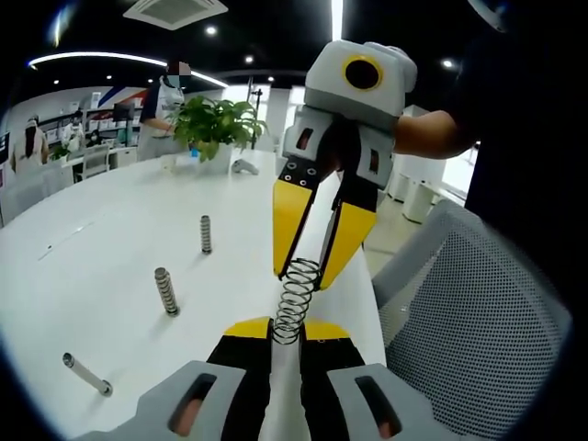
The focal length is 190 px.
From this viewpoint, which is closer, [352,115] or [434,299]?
[352,115]

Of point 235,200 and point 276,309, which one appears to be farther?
point 235,200

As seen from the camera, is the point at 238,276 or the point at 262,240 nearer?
the point at 238,276

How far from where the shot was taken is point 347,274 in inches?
10.79

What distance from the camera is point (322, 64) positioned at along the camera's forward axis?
97 mm

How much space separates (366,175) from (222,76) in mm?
5668

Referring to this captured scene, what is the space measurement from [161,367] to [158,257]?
0.552 ft

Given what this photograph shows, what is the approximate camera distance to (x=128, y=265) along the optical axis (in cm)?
20.1

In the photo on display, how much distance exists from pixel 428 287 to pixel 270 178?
0.663 meters

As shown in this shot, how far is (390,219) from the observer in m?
3.116

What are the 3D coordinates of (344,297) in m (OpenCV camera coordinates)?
(0.068, 0.089, 0.230)

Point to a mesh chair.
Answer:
(459,313)

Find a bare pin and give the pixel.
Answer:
(85, 373)

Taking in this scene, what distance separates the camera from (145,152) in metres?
0.997

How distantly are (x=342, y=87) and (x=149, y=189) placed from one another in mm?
598

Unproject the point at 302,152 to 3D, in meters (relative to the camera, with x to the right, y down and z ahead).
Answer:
(0.008, -0.046, 0.115)

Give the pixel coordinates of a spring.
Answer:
(296,298)

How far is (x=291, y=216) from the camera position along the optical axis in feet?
0.314

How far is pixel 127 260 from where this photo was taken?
0.208 meters

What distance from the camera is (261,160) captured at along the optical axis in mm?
1189
